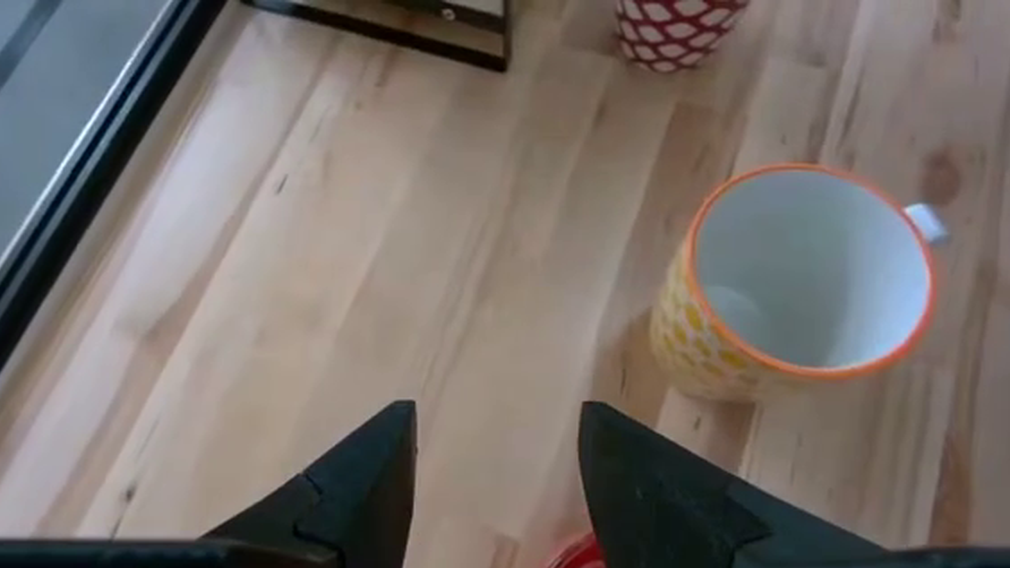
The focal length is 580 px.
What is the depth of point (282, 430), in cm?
31.6
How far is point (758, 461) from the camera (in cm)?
28.9
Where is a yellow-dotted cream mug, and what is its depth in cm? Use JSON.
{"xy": [797, 294], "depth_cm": 27.4}
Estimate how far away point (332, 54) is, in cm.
39.0
